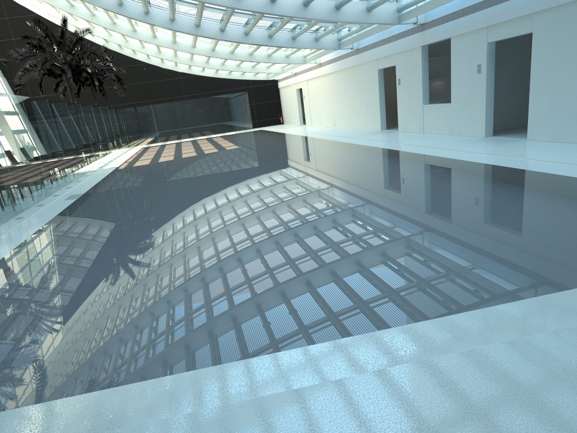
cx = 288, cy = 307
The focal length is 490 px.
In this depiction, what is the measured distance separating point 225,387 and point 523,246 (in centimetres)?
343

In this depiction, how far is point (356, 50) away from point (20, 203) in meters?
15.5

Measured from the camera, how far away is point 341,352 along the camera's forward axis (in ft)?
10.9

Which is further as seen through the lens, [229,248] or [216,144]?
[216,144]

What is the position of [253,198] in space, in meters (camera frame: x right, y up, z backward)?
(-0.67, 2.11, -9.45)

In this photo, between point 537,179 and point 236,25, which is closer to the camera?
point 537,179

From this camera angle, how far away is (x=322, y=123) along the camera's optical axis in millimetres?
28168

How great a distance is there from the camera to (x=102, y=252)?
22.9ft

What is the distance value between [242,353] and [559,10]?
34.9 ft

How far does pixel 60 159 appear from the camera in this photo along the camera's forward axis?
15.9m

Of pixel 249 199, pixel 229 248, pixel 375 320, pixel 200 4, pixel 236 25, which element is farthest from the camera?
pixel 236 25

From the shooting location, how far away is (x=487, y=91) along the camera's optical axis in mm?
12728

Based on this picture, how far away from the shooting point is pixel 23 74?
25250mm

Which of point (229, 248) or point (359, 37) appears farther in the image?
point (359, 37)

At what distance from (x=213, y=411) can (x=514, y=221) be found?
4.49 meters

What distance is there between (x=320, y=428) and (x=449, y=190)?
20.5 feet

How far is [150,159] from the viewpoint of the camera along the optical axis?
22.9 meters

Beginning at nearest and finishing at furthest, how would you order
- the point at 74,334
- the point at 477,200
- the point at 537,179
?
the point at 74,334 < the point at 477,200 < the point at 537,179

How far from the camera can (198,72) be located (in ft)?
118

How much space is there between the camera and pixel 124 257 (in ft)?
21.4

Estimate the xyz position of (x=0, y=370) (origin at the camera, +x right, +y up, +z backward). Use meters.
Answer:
(-2.22, -0.48, -3.79)

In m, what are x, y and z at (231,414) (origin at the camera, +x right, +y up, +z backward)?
(-0.32, -0.60, -2.76)

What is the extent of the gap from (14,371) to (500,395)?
3.41 metres
